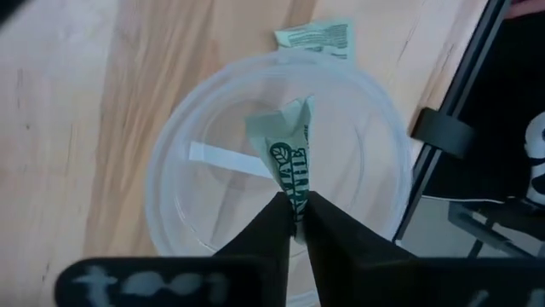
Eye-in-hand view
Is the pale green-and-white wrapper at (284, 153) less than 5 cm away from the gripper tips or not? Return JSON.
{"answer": true}
